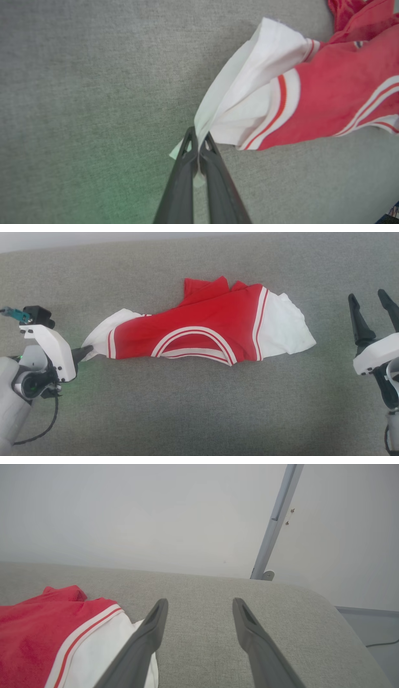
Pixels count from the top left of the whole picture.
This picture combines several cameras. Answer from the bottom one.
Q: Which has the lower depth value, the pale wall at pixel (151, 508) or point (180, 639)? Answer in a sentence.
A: That's point (180, 639).
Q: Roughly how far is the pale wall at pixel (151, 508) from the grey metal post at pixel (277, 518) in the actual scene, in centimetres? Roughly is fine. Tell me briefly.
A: Roughly 35 cm.
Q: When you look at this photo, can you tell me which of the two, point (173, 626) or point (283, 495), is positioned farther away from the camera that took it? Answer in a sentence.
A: Point (283, 495) is further away.
